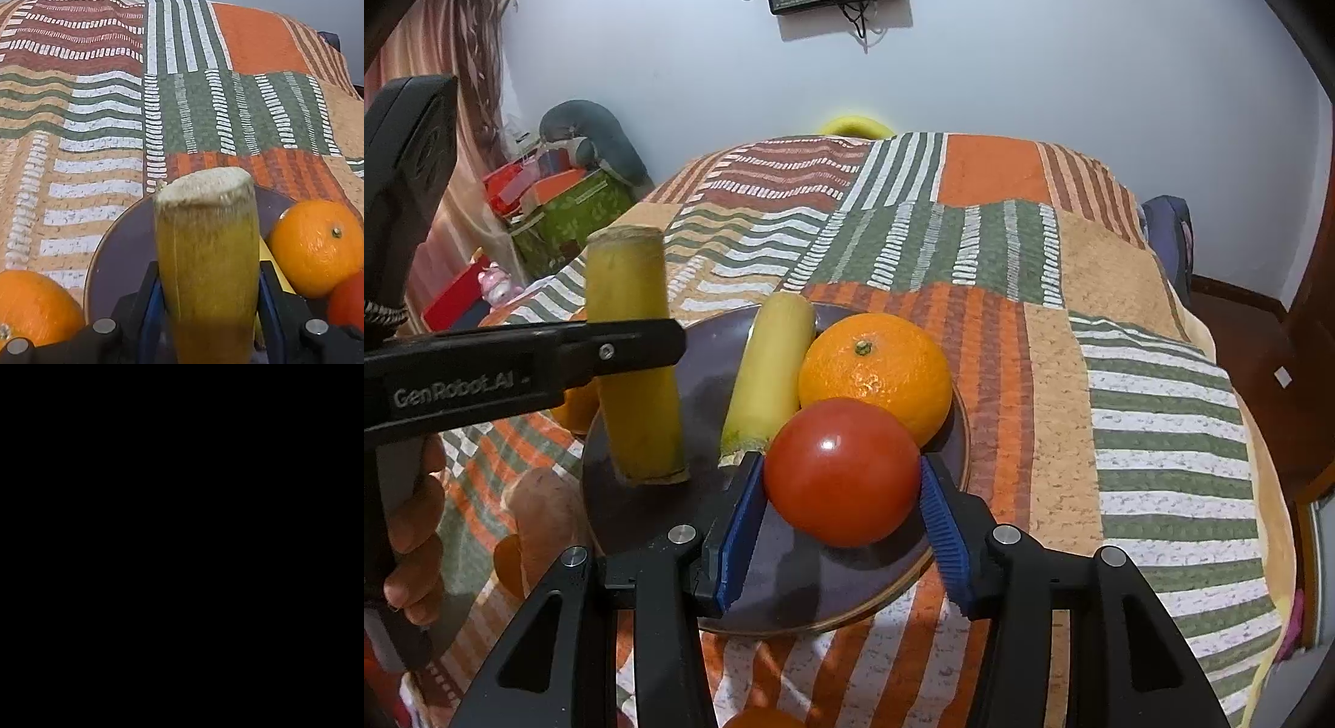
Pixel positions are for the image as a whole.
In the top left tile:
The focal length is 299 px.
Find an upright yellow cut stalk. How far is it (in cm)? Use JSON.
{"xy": [209, 284], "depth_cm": 8.6}
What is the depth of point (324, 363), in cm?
6.0
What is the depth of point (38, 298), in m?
0.11
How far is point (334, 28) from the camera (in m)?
1.26
